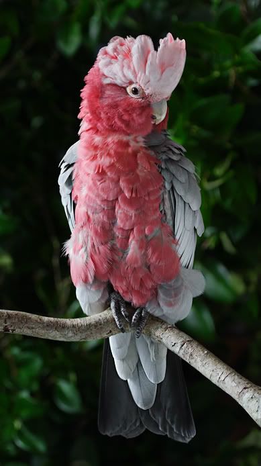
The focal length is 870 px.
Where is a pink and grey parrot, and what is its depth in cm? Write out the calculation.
Position in the image: (135, 228)
Opposite edges: (125, 40), (142, 430)
Span in pixels = √((142 - 125)² + (430 - 40)²) = 390 px
Actual span ≈ 32.0 cm
Depth = focal length × actual span / span in pixels = 870 × 32.0 / 390 = 71.4 cm
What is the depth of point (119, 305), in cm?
72.6
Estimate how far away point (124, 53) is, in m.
0.638
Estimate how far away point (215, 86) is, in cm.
93.8
